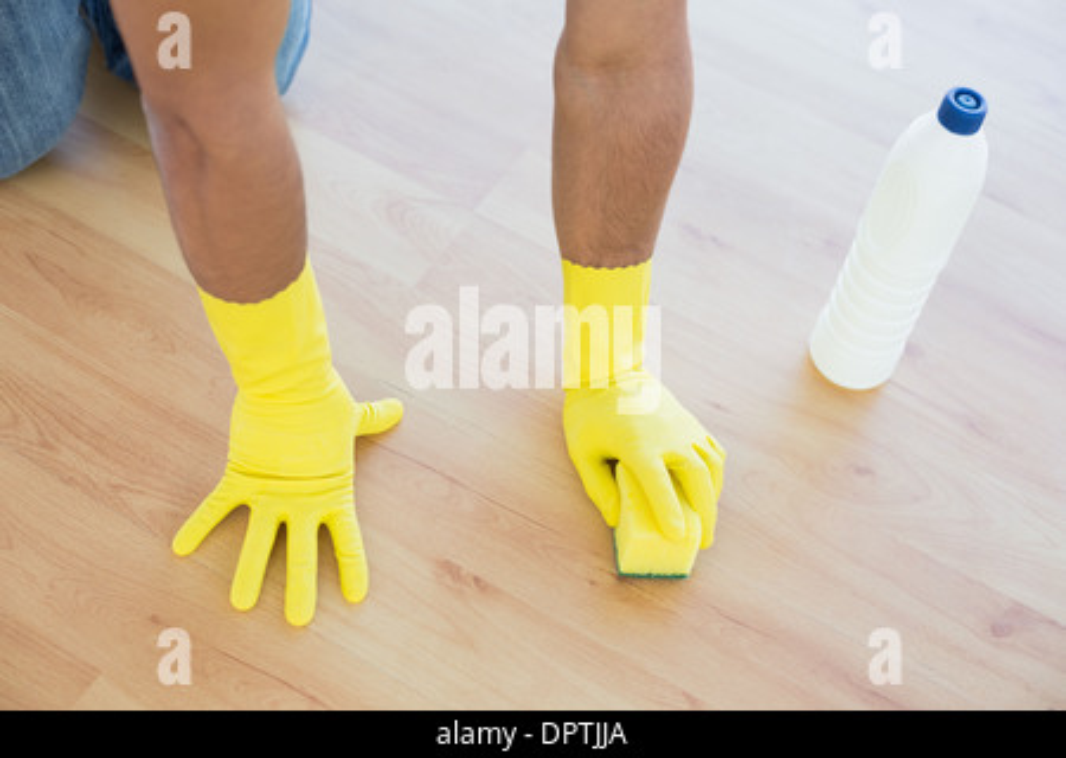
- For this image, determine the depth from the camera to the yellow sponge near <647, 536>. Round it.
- 124 cm
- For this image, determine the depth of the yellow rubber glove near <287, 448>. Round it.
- 126 cm
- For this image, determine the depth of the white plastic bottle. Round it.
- 128 cm
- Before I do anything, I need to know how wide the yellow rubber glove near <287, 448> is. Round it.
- 13 cm
